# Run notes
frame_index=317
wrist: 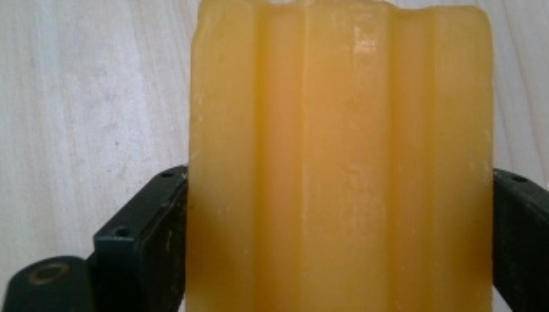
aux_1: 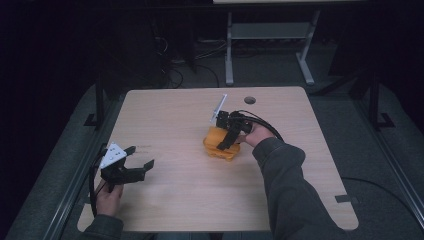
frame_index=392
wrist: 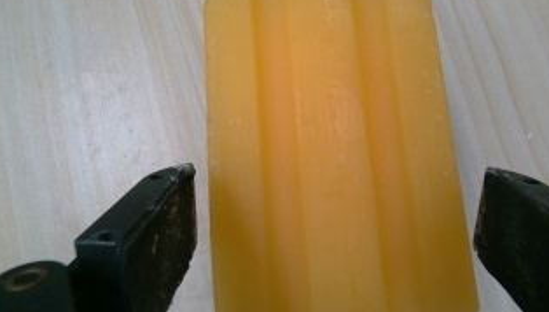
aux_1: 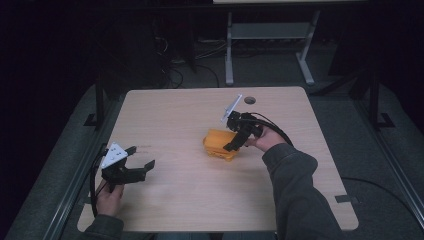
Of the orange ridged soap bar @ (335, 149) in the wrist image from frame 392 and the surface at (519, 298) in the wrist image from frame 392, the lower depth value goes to the surface at (519, 298) in the wrist image from frame 392.
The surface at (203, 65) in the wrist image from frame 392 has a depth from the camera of 0.20 meters.
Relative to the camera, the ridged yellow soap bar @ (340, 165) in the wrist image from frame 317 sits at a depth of 0.08 meters.
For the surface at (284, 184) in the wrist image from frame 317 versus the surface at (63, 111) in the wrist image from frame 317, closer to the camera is the surface at (284, 184) in the wrist image from frame 317.
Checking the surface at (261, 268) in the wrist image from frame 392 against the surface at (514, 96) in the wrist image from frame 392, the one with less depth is the surface at (261, 268) in the wrist image from frame 392.
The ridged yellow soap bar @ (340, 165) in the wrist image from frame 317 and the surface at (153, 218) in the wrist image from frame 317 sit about 0.04 meters from each other.
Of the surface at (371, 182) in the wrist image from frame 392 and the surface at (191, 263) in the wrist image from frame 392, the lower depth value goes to the surface at (371, 182) in the wrist image from frame 392.
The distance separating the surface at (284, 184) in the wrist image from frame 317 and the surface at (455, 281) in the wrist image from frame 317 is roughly 0.04 meters.
